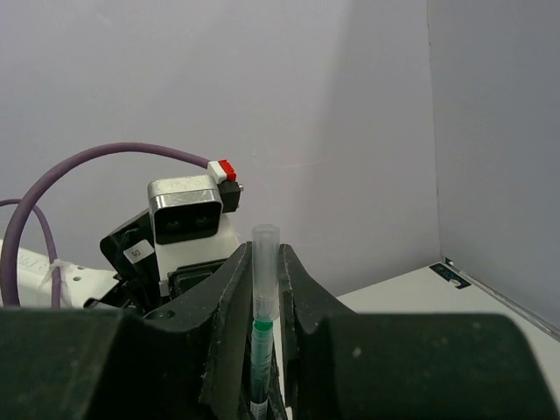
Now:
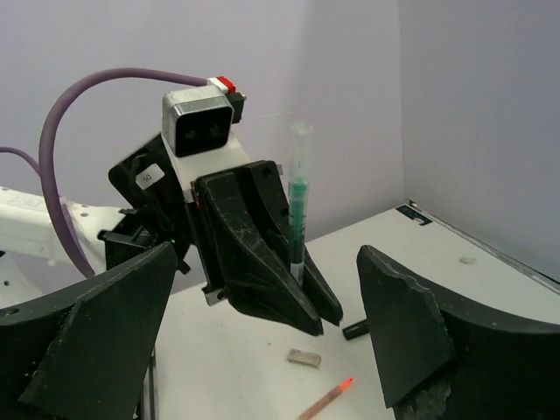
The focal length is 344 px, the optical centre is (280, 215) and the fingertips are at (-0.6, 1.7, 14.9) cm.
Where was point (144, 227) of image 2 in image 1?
[132, 300]
